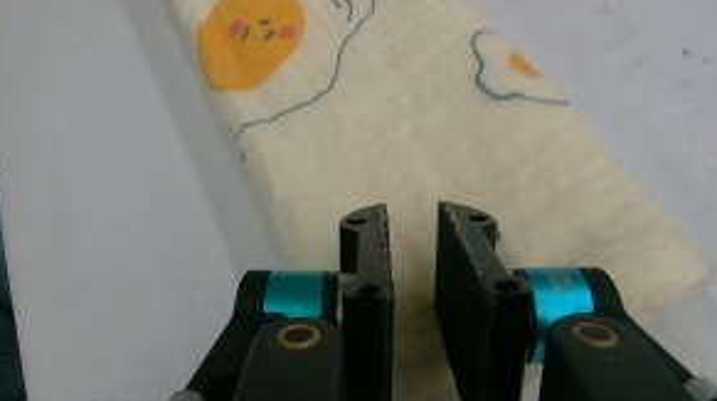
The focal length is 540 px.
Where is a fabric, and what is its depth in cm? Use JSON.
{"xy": [385, 102], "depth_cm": 14.9}
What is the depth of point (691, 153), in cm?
13.1
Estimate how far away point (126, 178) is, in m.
0.163
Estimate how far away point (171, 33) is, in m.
0.191
